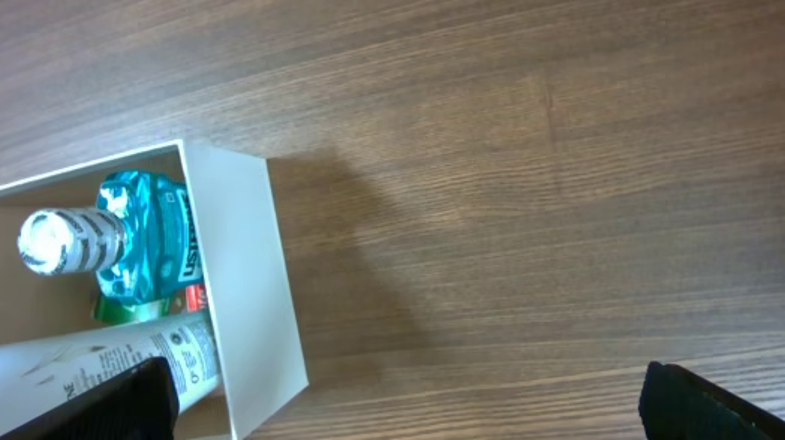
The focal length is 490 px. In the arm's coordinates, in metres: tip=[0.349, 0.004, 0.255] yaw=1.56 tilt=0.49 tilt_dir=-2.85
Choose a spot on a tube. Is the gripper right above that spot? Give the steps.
Tube: pixel (14, 379)
Where the gripper would land: (479, 265)
Error right in the image ≈ -0.189 m
Error up in the image ≈ -0.037 m
Image right, in the arm's axes = (cos(yaw), sin(yaw)) = (cos(1.56), sin(1.56)) = (0.011, 1.000)
Image up, in the arm's axes = (-sin(yaw), cos(yaw)) = (-1.000, 0.011)
Move = error right × image right + error up × image up = -0.189 × (0.011, 1.000) + (-0.037) × (-1.000, 0.011) = (0.035, -0.189) m
Goal = tip + move = (0.349, 0.004) + (0.035, -0.189) = (0.384, -0.185) m
Distance to move = √(0.035² + (-0.189)²) = 0.192 m
Lined up (within 0.02 m)? 0.192 ≥ 0.02, so no
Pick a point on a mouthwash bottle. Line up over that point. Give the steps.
Mouthwash bottle: pixel (128, 238)
Where the gripper would land: (479, 265)
Error right in the image ≈ -0.179 m
Error up in the image ≈ 0.021 m
Image right, in the arm's axes = (cos(yaw), sin(yaw)) = (cos(1.56), sin(1.56)) = (0.011, 1.000)
Image up, in the arm's axes = (-sin(yaw), cos(yaw)) = (-1.000, 0.011)
Move = error right × image right + error up × image up = -0.179 × (0.011, 1.000) + 0.021 × (-1.000, 0.011) = (-0.023, -0.179) m
Goal = tip + move = (0.349, 0.004) + (-0.023, -0.179) = (0.326, -0.175) m
Distance to move = √((-0.023)² + (-0.179)²) = 0.180 m
Already lined up (within 0.02 m)? 0.180 ≥ 0.02, so no
